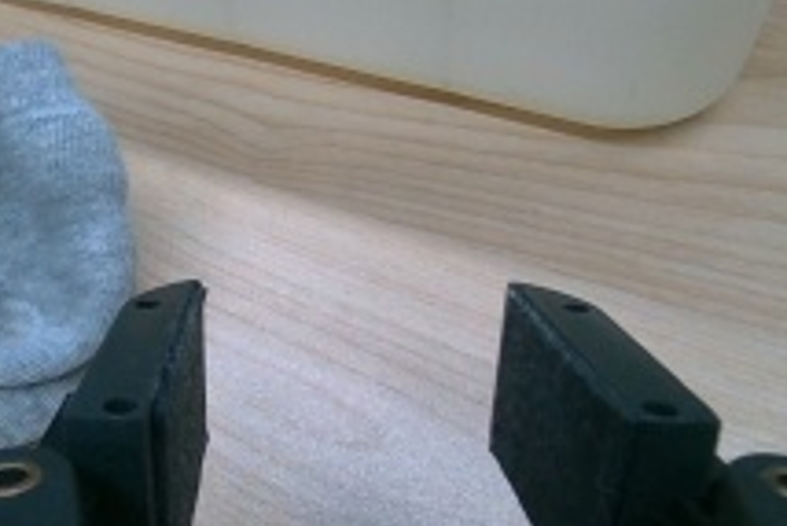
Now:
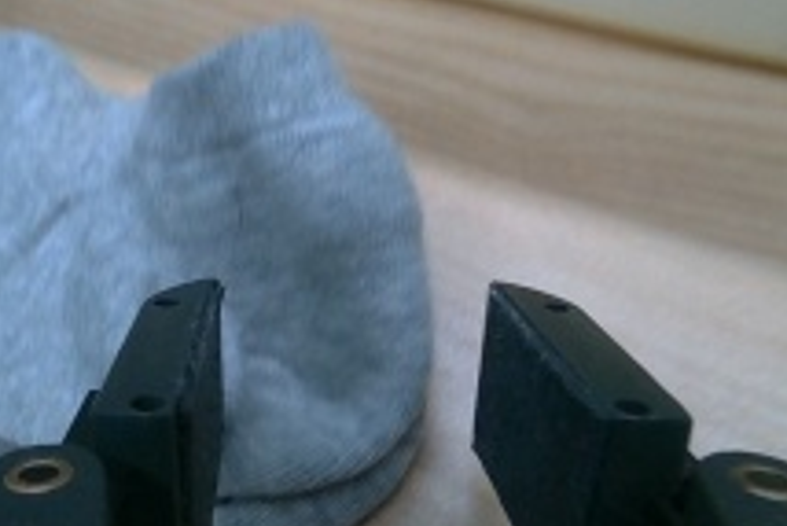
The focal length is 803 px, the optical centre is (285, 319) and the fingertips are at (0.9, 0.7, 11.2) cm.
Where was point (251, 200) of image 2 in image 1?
[7, 174]
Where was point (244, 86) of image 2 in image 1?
out of view
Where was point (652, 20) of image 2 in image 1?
[358, 59]
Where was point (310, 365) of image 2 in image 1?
[48, 301]
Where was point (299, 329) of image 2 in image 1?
[41, 273]
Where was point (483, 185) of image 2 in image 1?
[221, 182]
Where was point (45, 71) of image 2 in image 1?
out of view
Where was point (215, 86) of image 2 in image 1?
out of view
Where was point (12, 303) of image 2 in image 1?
out of view
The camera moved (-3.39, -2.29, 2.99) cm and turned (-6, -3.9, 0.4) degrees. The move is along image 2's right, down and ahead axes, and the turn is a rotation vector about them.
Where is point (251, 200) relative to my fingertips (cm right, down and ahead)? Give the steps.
Same point in image 1: (7, 174)
Lens distortion: small
With the camera's turn undone = (7, 174) rotated by (6, 3.9, -0.4) degrees = (60, 91)
Parallax in x = 60 − 251 = -191 px
Pixels from centre = 60 − 285 = -225 px
Depth = (focal length × move right − pixels from centre × move ahead) / parallax = (803 × (-3.39) − (-225) × 2.99) / (-191) = (-2722.17 − (-672.75)) / (-191) = -2049.42 / (-191) = 10.7 cm
Right of the camera = (x − centre x) × depth / focal length = (251 − 285) × 10.7 / 803 = -0.5 cm
Down from the camera = (y − centre y) × depth / focal length = (200 − 319) × 10.7 / 803 = -1.6 cm
Offset = (right, down, depth) − fingertips = (-0.5, -1.6, 10.7) − (0.9, 0.7, 11.2) = (-1.4, -2.3, -0.5) cm
Would the fingertips close on that exact spot? no
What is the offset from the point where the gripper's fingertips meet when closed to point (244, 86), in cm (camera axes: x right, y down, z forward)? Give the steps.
Same point in image 1: out of view, so can't triangulate
Estimated depth ≈ 9.7 cm
Right of the camera = (x − centre x) × depth / focal length = (244 − 285) × 9.7 / 803 = -0.5 cm
Down from the camera = (y − centre y) × depth / focal length = (86 − 319) × 9.7 / 803 = -2.8 cm
Offset = (right, down, depth) − fingertips = (-0.5, -2.8, 9.7) − (0.9, 0.7, 11.2) = (-1.4, -3.5, -1.5) cm
Would the fingertips close on that exact spot? no
